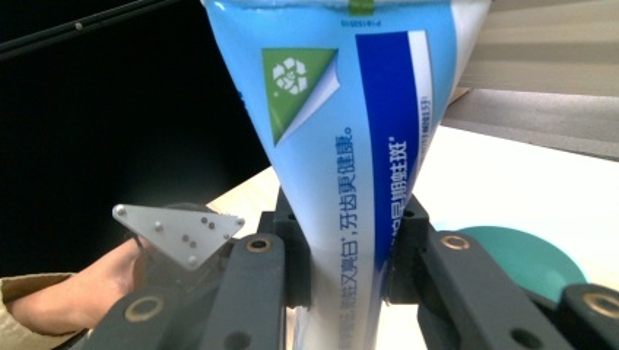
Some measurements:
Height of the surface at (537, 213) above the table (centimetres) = 0.0
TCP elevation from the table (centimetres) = 21.4
